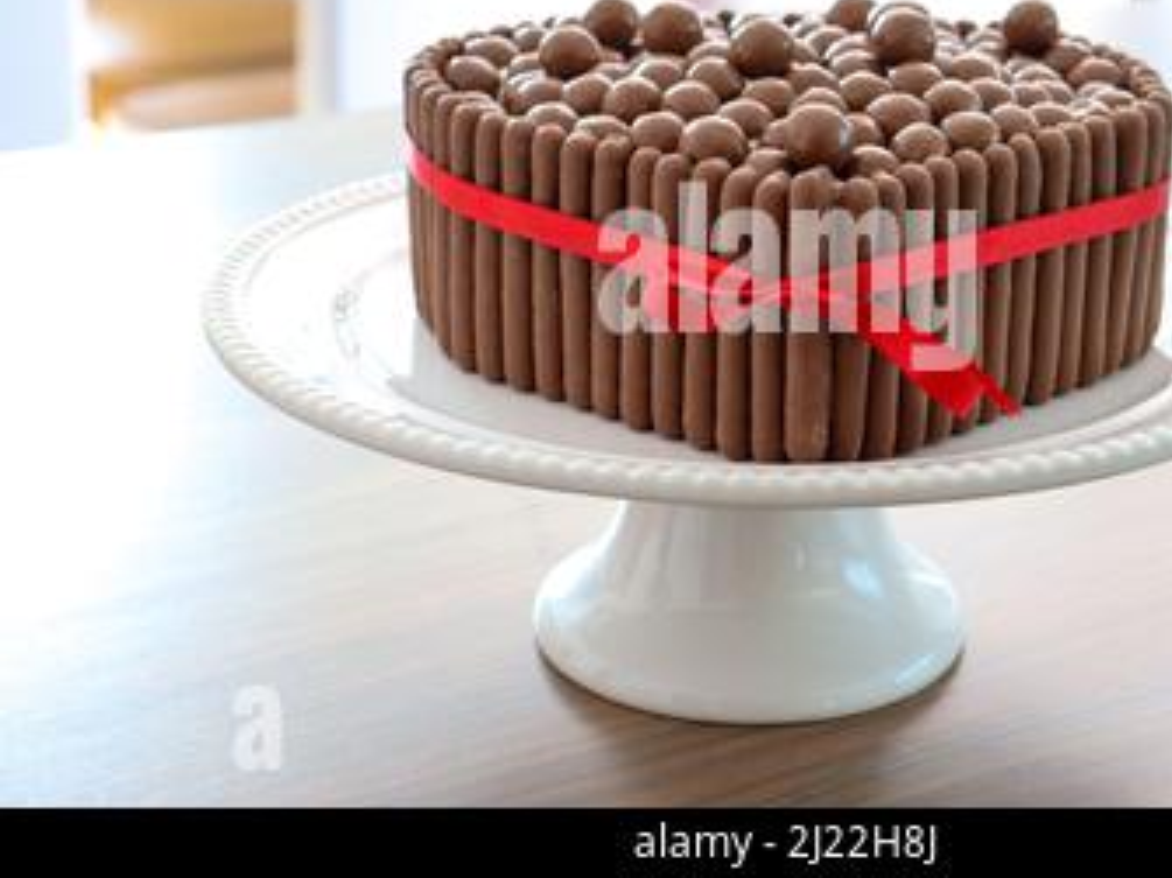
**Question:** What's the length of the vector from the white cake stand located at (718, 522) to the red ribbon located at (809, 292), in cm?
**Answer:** My estimate is 10.9 cm.

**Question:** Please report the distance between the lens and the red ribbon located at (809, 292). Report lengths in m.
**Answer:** About 0.962 m from the camera.

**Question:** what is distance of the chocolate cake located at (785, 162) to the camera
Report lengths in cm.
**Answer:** It's roughly 97.3 cm from the lens.

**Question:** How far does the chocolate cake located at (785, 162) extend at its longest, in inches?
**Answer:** About 8.1 in.

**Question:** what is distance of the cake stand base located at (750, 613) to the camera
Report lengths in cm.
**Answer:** About 104.0 cm from the camera.

